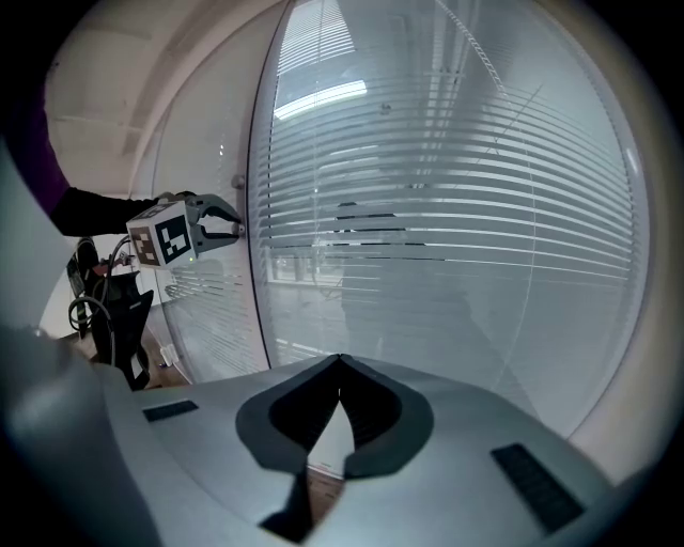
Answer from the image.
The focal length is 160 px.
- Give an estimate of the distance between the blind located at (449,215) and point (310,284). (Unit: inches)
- 10.1in
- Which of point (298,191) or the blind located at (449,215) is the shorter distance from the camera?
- The blind located at (449,215)
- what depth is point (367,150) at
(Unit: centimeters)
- 22.3cm
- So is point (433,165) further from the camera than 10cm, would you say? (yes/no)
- Yes
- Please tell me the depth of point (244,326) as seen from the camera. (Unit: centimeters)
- 37.7cm
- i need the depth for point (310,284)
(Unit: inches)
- 11.7in
